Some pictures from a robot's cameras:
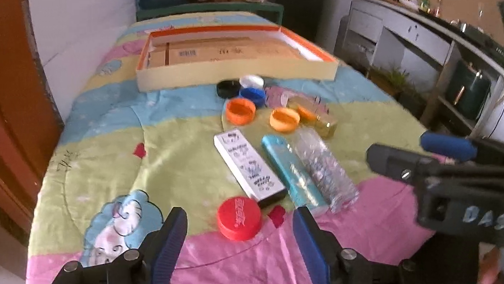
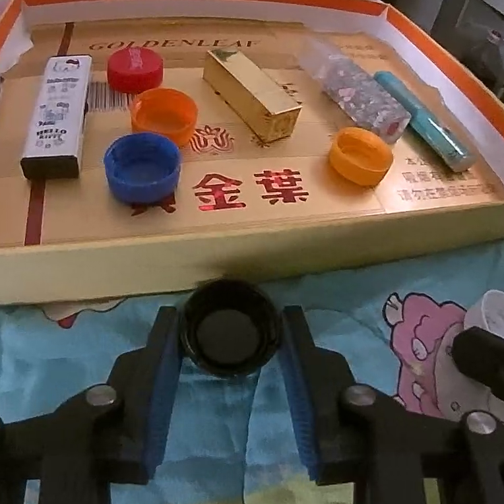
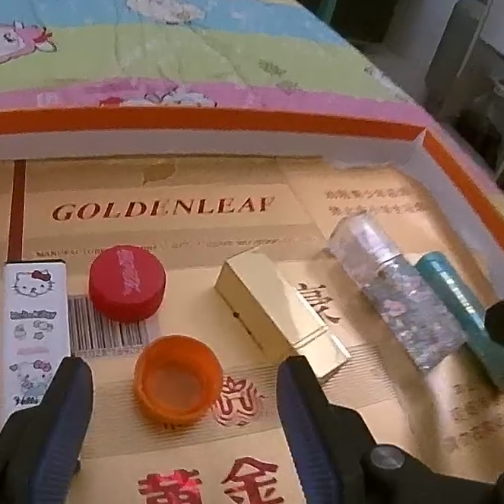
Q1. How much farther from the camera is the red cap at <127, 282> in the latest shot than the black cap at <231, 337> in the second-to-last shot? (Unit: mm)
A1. 54 millimetres

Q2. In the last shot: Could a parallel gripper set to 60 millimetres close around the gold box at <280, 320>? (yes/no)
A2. yes

